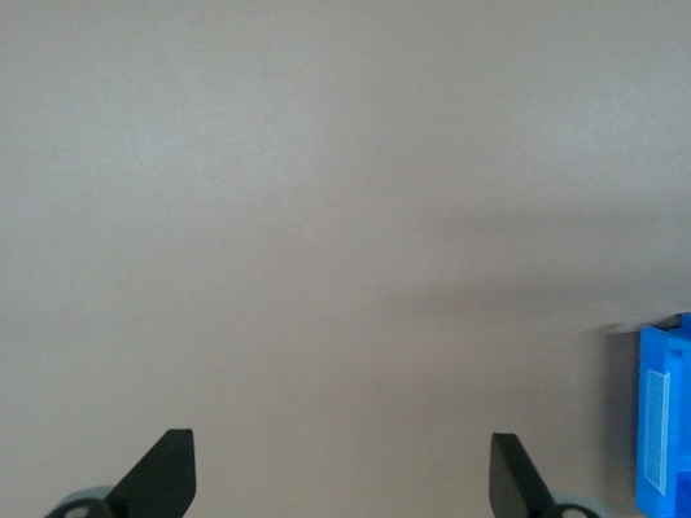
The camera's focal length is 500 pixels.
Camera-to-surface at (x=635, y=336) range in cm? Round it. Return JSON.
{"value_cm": 61}
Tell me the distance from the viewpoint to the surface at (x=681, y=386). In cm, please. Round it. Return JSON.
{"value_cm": 61}
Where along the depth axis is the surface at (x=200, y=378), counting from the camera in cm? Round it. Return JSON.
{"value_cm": 63}
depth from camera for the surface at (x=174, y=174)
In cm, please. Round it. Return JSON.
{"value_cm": 60}
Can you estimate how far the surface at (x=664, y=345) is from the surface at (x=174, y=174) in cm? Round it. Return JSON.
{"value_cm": 60}
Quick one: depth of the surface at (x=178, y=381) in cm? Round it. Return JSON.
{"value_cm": 63}
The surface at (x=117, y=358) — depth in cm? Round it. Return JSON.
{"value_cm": 63}
